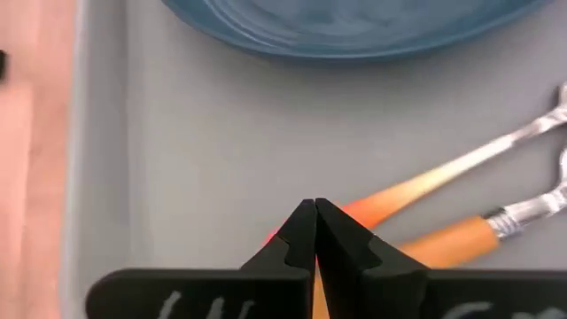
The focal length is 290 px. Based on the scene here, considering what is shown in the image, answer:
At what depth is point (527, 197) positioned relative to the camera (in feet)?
0.37

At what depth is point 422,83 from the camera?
140mm

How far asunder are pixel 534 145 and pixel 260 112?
12.4 centimetres

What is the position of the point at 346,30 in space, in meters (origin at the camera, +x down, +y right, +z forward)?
(-0.069, 0.033, 0.152)

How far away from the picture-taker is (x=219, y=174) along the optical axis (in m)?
0.15

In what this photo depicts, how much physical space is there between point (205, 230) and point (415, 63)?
0.439 ft

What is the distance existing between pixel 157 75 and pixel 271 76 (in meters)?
0.07

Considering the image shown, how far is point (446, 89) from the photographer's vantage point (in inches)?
5.37

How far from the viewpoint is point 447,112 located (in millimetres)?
133

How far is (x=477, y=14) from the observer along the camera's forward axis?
0.455 feet

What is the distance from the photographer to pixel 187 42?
0.18m

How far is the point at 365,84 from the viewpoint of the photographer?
5.76 inches

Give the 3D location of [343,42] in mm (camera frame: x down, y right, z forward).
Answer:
(-62, 30, 149)

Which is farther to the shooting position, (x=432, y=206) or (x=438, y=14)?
(x=438, y=14)

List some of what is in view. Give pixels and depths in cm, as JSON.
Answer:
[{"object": "fork", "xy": [416, 183], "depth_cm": 12.0}, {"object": "spoon", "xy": [478, 232], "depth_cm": 10.8}]

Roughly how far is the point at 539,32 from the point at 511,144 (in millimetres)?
60

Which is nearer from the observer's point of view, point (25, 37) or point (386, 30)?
point (386, 30)

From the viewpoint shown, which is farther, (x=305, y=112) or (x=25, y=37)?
(x=25, y=37)
